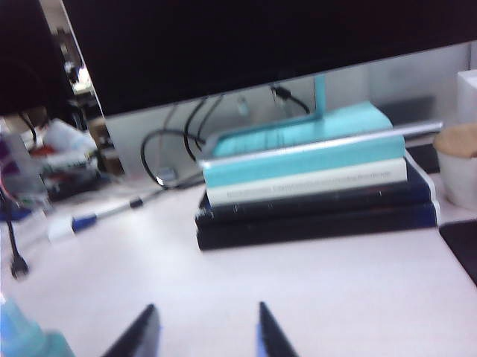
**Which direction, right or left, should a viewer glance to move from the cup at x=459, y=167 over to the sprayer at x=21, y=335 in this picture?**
left

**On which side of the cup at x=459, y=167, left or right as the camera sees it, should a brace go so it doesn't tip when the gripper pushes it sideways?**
right

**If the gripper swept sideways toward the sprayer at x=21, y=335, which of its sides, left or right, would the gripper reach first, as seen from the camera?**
right

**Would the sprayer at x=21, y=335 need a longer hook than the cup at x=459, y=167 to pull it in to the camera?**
no

